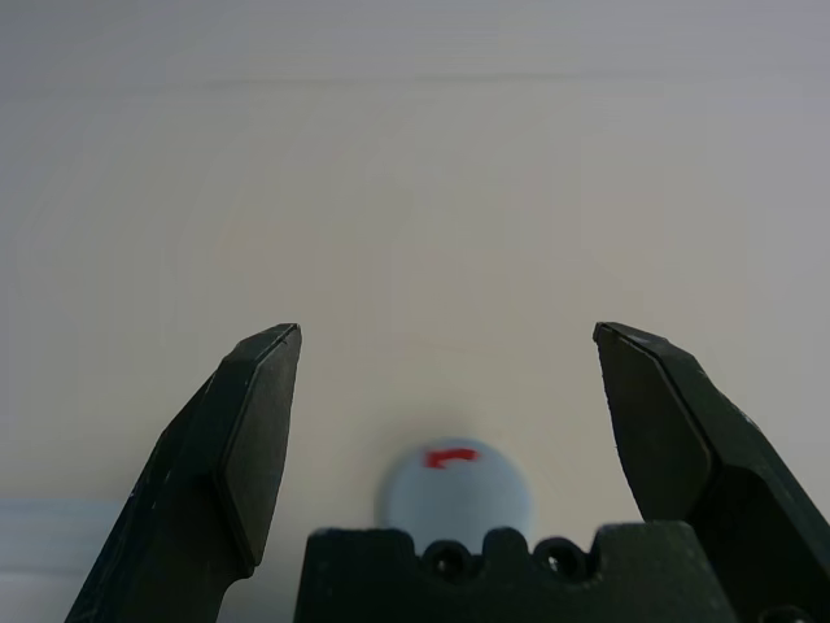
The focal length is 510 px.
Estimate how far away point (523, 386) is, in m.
0.20
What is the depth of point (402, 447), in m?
0.18
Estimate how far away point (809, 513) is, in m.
0.07
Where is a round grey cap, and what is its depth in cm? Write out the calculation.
Pixel: (455, 489)
Opposite edges: (379, 495), (529, 495)
Apparent size = 529 − 379 = 150 px
Physical size ≈ 5.0 cm
Distance from the camera = focal length × physical size / apparent size = 510 × 5.0 / 150 = 17.0 cm
